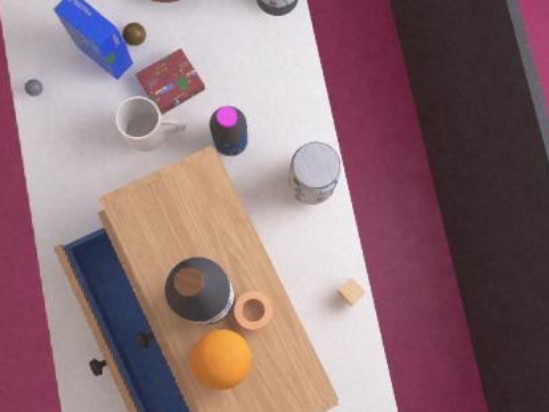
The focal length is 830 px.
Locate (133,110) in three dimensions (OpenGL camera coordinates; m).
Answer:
(-0.232, 0.157, -1.394)

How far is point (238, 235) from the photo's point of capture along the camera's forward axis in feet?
3.949

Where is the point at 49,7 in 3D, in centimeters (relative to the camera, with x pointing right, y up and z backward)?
(-38.4, 34.1, -145.3)

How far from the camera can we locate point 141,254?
1198 mm

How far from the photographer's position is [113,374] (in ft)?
4.166

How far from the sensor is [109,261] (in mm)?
1369

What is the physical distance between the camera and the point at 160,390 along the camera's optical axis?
4.386 feet

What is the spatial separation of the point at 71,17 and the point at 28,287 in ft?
3.150

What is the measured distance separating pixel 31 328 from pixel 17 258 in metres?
0.173

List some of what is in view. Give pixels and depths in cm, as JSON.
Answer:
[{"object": "block", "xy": [351, 291], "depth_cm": 133.3}, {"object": "box", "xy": [93, 35], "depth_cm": 127.3}, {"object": "mug", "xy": [142, 122], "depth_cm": 141.7}]

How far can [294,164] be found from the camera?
1275 mm

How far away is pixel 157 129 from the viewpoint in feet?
4.384

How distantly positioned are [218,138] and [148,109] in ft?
0.526

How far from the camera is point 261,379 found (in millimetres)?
1171
